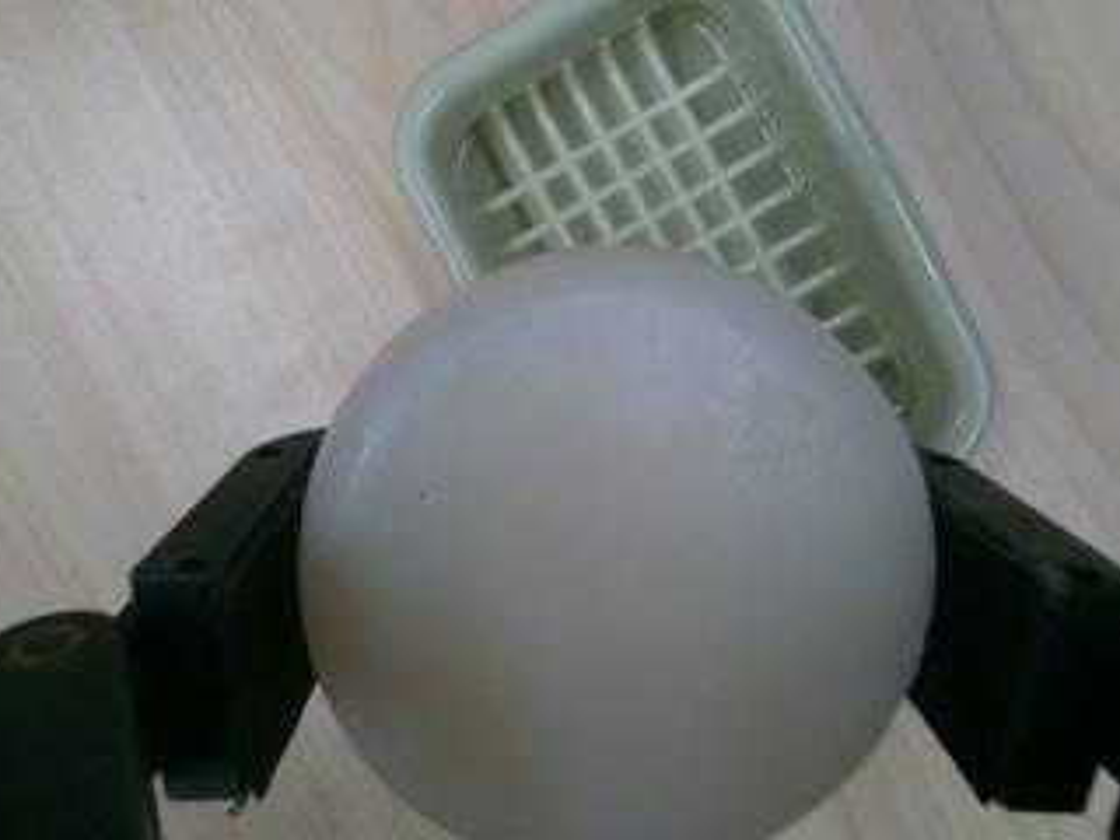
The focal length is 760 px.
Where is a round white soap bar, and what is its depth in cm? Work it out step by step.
Position in the image: (617, 551)
Opposite edges: (302, 544), (929, 544)
Size in pixels = 929 - 302 = 627 px
Actual size ~ 6.3 cm
Distance from the camera = focal length * actual size / size in pixels = 760 * 6.3 / 627 = 7.6 cm
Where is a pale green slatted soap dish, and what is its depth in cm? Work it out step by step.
Position in the image: (649, 120)
Opposite edges: (428, 74), (928, 247)
Size in pixels = sqrt((928 - 428)**2 + (247 - 74)**2) = 529 px
Actual size ~ 10.4 cm
Distance from the camera = focal length * actual size / size in pixels = 760 * 10.4 / 529 = 14.9 cm
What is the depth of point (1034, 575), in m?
0.066
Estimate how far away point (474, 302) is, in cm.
7.5
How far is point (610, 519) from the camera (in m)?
0.072
